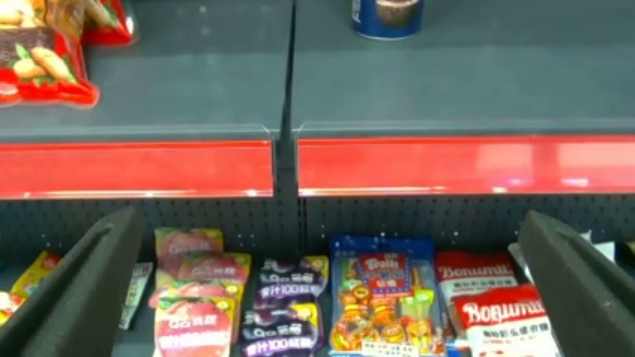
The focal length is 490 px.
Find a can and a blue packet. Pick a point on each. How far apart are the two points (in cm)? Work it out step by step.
Can: at (395, 17), depth ≈ 44.4 cm
Blue packet: at (389, 338), depth ≈ 65.9 cm
Offset in the image plane ≈ 33.0 cm
Depth offset = 65.9 - 44.4 = 21.5 cm
Straight-line distance = sqrt(offset in the image plane^2 + depth offset^2) = sqrt(33.0^2 + 21.5^2) = 39.4 cm
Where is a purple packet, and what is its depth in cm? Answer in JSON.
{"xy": [278, 330], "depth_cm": 69.2}
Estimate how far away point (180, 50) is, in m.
0.46
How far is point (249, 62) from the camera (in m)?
0.43
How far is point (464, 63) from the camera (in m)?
0.42
